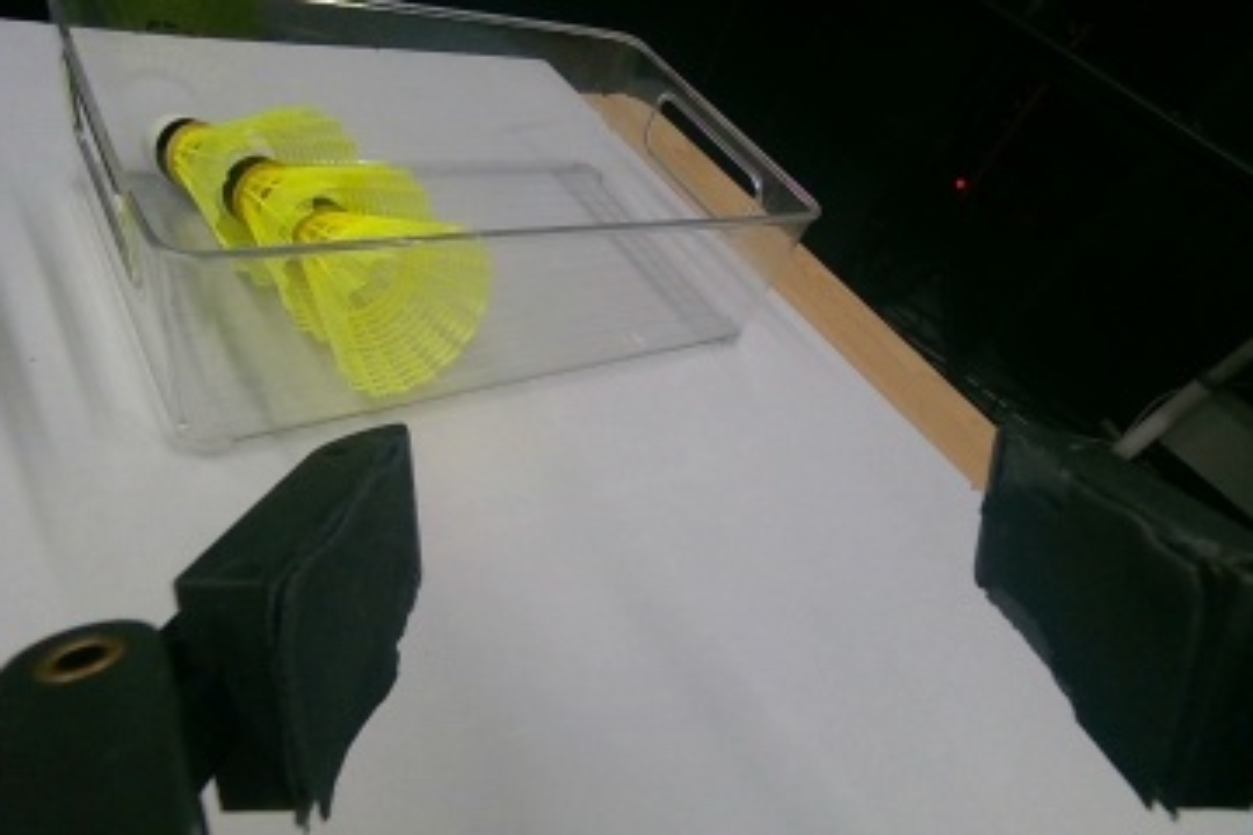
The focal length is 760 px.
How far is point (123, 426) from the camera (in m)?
0.23
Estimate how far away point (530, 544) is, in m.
0.26
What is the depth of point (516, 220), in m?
0.38
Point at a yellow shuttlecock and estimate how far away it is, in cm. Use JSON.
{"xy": [402, 290], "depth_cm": 22.9}
